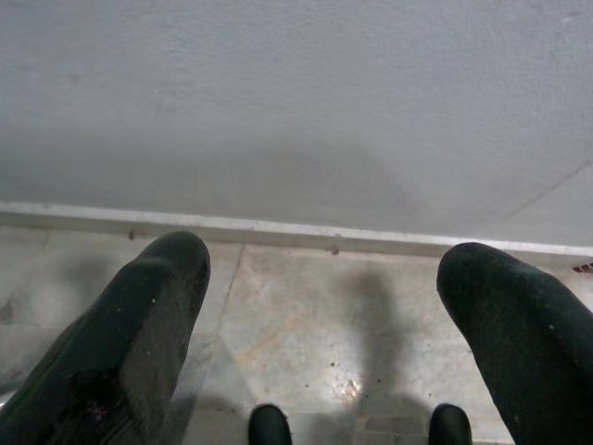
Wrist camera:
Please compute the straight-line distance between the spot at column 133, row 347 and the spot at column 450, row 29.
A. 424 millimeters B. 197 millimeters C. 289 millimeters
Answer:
C.
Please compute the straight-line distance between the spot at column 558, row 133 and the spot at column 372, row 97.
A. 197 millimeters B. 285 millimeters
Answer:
A.
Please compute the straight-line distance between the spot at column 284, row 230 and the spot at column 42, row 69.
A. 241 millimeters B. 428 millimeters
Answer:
B.
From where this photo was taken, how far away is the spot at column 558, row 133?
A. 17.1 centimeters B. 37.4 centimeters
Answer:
B.
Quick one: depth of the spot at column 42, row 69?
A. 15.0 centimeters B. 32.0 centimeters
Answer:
B.
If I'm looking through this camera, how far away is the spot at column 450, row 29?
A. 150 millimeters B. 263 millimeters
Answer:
B.
